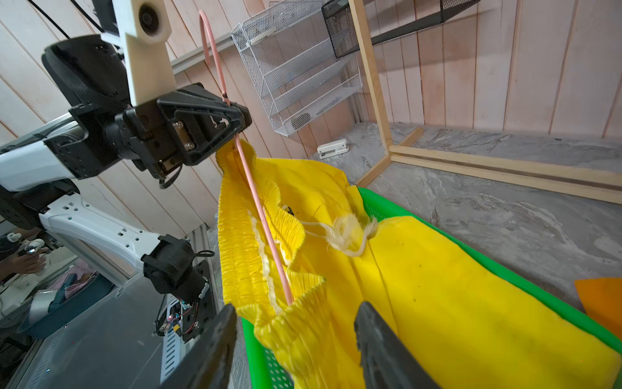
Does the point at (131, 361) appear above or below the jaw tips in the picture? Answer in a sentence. In the picture, the point at (131, 361) is below the jaw tips.
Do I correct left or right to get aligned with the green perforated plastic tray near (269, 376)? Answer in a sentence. The green perforated plastic tray near (269, 376) lies to the gripper's left.
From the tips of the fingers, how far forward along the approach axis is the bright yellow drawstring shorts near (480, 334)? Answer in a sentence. The remaining forward travel before the fingers are even with the bright yellow drawstring shorts near (480, 334) is 0.047 m.
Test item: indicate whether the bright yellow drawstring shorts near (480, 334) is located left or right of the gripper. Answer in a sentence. In the photo, the bright yellow drawstring shorts near (480, 334) is found to the right of the gripper.
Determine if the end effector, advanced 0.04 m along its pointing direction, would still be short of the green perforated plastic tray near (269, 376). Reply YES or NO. YES.
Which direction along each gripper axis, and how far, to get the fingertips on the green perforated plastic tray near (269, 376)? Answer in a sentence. Move the gripper 0.033 m left, 0.181 m down and 0.063 m forward.
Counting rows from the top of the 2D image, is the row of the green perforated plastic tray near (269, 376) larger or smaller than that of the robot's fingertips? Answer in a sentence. The row number is larger for the green perforated plastic tray near (269, 376).
